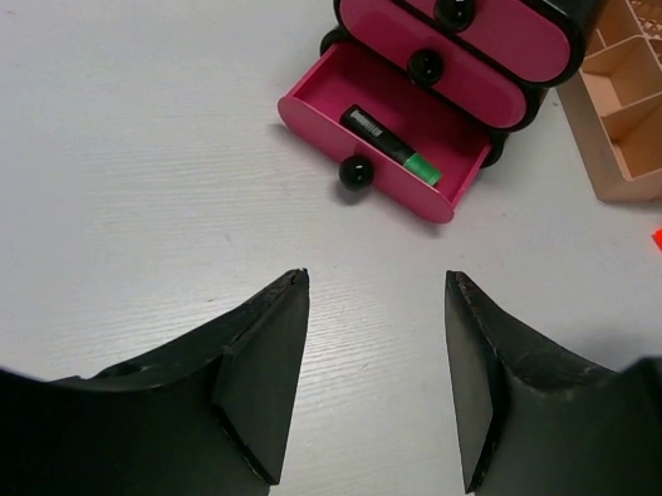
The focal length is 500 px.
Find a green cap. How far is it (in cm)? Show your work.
Location: (417, 165)
Edge pixels: (409, 158), (437, 181)
Size in pixels = sqrt((437 - 409)^2 + (181 - 158)^2) = 36 px
Physical size ≈ 3.2 cm
Distance = focal length * physical size / size in pixels = 500 * 3.2 / 36 = 44.4 cm
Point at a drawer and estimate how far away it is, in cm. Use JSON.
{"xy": [434, 60], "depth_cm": 39.5}
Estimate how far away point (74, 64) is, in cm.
40.8
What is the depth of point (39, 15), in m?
0.420
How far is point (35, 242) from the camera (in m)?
0.337
